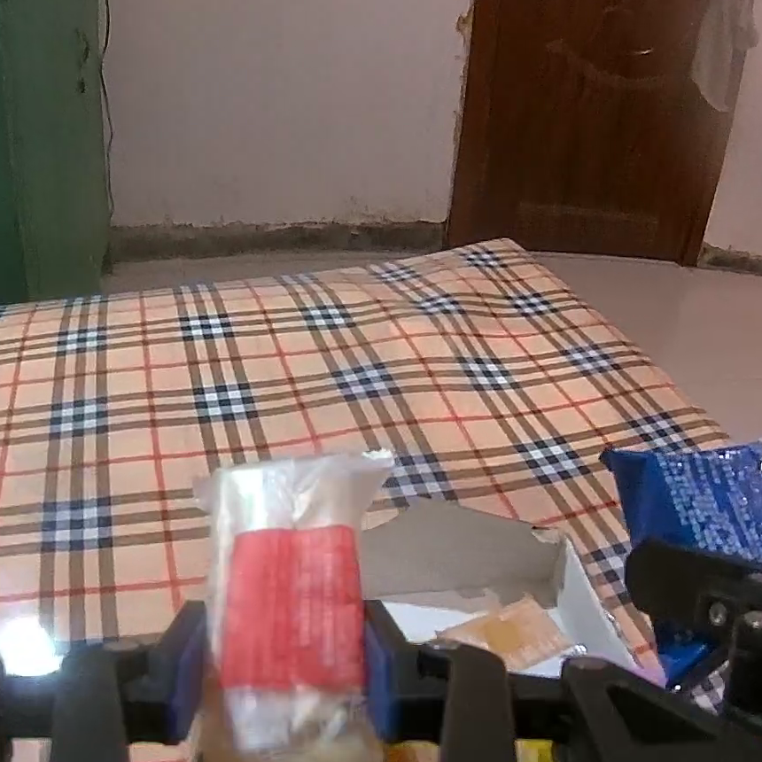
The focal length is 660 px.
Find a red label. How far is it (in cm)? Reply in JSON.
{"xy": [291, 626], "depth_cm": 13.3}
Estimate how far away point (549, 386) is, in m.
0.468
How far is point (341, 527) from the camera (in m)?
0.151
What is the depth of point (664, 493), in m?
0.144
